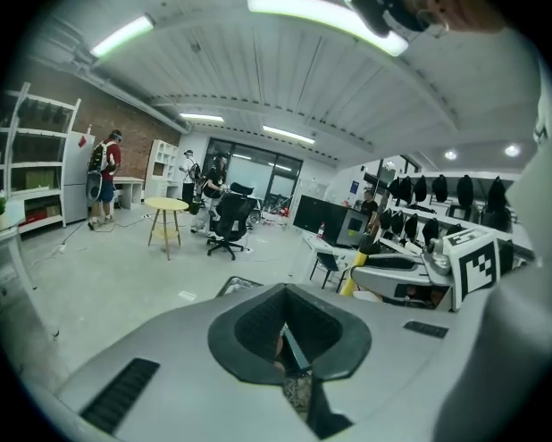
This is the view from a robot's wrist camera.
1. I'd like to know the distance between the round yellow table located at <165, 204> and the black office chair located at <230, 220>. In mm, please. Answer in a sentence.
Measured point to point, the round yellow table located at <165, 204> and the black office chair located at <230, 220> are 866 mm apart.
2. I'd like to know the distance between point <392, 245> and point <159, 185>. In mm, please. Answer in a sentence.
Measured point to point, point <392, 245> and point <159, 185> are 5290 mm apart.
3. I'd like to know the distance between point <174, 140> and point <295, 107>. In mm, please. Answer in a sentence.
Measured point to point, point <174, 140> and point <295, 107> are 4191 mm apart.
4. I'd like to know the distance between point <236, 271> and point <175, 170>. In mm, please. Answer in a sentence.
Measured point to point, point <236, 271> and point <175, 170> are 4487 mm apart.
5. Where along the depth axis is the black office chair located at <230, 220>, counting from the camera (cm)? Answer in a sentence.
The depth of the black office chair located at <230, 220> is 184.2 cm.
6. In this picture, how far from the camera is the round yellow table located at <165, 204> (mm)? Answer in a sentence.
Measured from the camera, the round yellow table located at <165, 204> is 1428 mm away.
